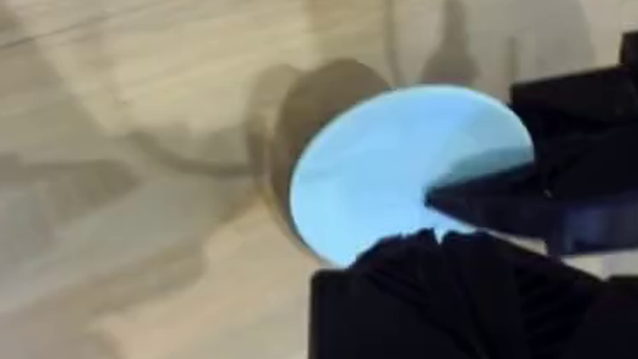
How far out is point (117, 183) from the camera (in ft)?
0.798

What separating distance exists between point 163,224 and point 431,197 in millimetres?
123

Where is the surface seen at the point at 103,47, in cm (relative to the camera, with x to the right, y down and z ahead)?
(-7.9, -4.8, 22.6)

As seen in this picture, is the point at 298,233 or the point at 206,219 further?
the point at 298,233

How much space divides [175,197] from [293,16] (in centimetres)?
9.6

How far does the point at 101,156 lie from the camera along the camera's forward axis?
23.6cm

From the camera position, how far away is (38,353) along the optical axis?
238 mm

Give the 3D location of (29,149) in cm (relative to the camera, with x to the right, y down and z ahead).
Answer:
(-10.2, -1.1, 21.7)

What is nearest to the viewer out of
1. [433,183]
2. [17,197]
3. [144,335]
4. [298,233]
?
[17,197]

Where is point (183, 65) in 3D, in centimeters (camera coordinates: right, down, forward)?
(-5.4, -4.6, 25.0)

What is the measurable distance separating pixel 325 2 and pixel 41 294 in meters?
0.176

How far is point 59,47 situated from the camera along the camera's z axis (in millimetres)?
215

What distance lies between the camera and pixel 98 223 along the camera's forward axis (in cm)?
24.1

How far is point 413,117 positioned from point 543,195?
0.206ft

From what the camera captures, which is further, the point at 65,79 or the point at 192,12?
the point at 192,12

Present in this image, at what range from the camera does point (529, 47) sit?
0.415m

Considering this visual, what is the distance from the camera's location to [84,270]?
24.3 cm

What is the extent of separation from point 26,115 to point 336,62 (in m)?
0.146

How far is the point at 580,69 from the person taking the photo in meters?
0.468

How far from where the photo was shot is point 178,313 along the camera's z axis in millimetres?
278

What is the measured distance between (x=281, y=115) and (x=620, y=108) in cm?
15.1

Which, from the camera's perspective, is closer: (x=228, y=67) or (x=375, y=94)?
(x=228, y=67)

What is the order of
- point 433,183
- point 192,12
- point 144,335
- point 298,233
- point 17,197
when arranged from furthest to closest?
1. point 298,233
2. point 433,183
3. point 144,335
4. point 192,12
5. point 17,197
